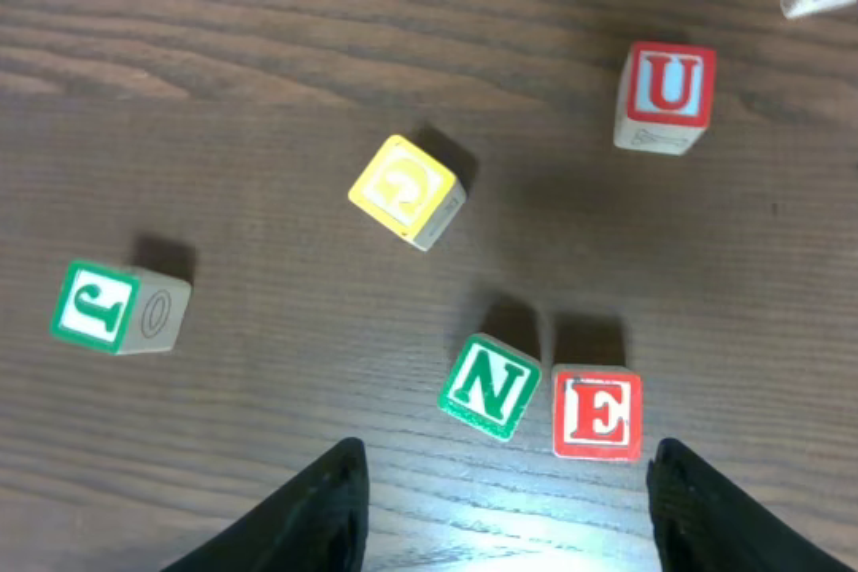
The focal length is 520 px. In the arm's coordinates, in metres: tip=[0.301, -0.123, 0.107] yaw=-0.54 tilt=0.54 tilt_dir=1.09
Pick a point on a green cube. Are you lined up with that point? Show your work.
Green cube: pixel (488, 391)
Spot straight below the gripper: (510, 403)
Offset right in the image ≈ -0.008 m
Offset up in the image ≈ 0.003 m
Image right, in the arm's axes = (cos(yaw), sin(yaw)) = (cos(-0.54), sin(-0.54)) = (0.858, -0.514)
Image up, in the arm's axes = (-sin(yaw), cos(yaw)) = (0.514, 0.858)
Move = offset right × image right + offset up × image up = -0.008 × (0.858, -0.514) + 0.003 × (0.514, 0.858) = (-0.005, 0.007) m
New position = tip + move = (0.301, -0.123) + (-0.005, 0.007) = (0.296, -0.116) m
Length of the move = √((-0.005)² + 0.007²) = 0.009 m
Lined up (within 0.02 m)? 0.009 < 0.02, so yes
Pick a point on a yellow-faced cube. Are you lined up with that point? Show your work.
Yellow-faced cube: pixel (407, 191)
Spot straight below the gripper: (510, 403)
Offset right in the image ≈ -0.039 m
Offset up in the image ≈ 0.076 m
Image right, in the arm's axes = (cos(yaw), sin(yaw)) = (cos(-0.54), sin(-0.54)) = (0.858, -0.514)
Image up, in the arm's axes = (-sin(yaw), cos(yaw)) = (0.514, 0.858)
Move = offset right × image right + offset up × image up = -0.039 × (0.858, -0.514) + 0.076 × (0.514, 0.858) = (0.006, 0.085) m
New position = tip + move = (0.301, -0.123) + (0.006, 0.085) = (0.307, -0.038) m
Length of the move = √(0.006² + 0.085²) = 0.085 m
Lined up (within 0.02 m)? 0.085 ≥ 0.02, so no
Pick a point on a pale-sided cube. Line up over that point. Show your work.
Pale-sided cube: pixel (121, 309)
Spot straight below the gripper: (510, 403)
Offset right in the image ≈ -0.148 m
Offset up in the image ≈ 0.033 m
Image right, in the arm's axes = (cos(yaw), sin(yaw)) = (cos(-0.54), sin(-0.54)) = (0.858, -0.514)
Image up, in the arm's axes = (-sin(yaw), cos(yaw)) = (0.514, 0.858)
Move = offset right × image right + offset up × image up = -0.148 × (0.858, -0.514) + 0.033 × (0.514, 0.858) = (-0.110, 0.104) m
New position = tip + move = (0.301, -0.123) + (-0.110, 0.104) = (0.191, -0.019) m
Length of the move = √((-0.110)² + 0.104²) = 0.151 m
Lined up to begin with (within 0.02 m)? 0.151 ≥ 0.02, so no
